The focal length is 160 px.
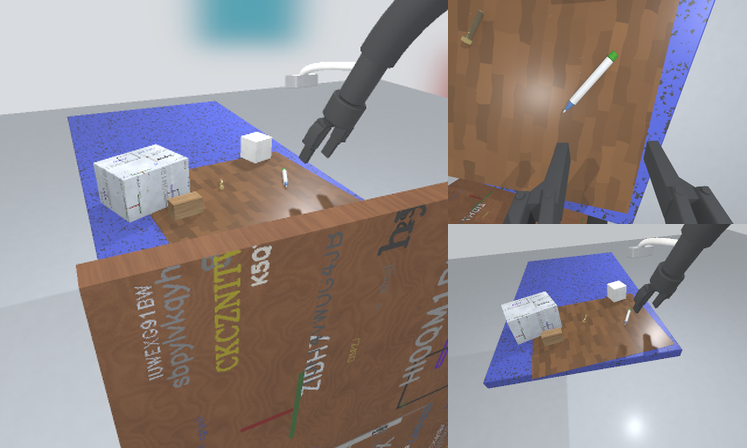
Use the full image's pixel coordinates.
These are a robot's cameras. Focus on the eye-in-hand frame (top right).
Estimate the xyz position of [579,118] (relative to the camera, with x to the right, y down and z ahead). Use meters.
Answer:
(-0.021, 0.008, 0.196)

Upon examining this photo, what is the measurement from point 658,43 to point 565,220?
2.057 ft

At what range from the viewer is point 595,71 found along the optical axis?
17.8 cm

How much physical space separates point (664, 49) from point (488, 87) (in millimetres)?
209

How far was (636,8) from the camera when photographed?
0.566 feet

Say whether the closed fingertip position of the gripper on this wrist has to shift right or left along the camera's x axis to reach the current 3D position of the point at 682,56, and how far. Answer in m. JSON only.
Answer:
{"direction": "right", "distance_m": 0.084}

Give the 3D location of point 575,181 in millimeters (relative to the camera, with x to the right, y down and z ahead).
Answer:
(-28, 89, 210)

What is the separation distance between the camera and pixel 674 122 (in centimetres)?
112.4

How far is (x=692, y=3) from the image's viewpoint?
169 millimetres

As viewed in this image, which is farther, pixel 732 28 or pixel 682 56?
pixel 732 28

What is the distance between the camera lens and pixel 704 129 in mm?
1119

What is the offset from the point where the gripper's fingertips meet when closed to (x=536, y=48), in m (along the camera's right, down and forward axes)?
(-0.077, -0.104, 0.053)

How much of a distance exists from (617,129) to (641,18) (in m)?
0.124

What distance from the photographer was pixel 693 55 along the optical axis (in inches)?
6.96

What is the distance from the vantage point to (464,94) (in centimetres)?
20.1

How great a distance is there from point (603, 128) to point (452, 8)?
0.220m

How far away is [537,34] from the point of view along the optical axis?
0.602ft

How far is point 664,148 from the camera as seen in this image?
3.803 feet

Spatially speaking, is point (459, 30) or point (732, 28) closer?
point (459, 30)

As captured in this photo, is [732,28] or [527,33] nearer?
[527,33]

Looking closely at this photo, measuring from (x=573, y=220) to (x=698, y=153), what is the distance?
97.7cm

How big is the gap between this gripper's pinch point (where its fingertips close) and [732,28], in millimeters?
1317

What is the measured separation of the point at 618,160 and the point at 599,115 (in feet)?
0.199

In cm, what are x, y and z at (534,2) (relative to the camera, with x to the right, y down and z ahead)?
(-6.8, -11.9, 17.8)
